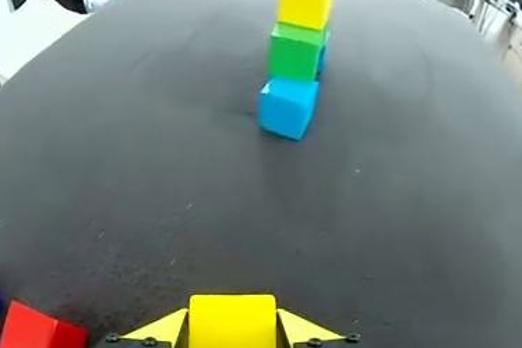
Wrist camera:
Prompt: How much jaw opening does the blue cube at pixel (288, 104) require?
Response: 0.034 metres.

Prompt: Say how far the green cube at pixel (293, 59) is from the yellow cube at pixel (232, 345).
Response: 0.161 metres.

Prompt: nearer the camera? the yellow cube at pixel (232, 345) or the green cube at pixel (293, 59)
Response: The yellow cube.

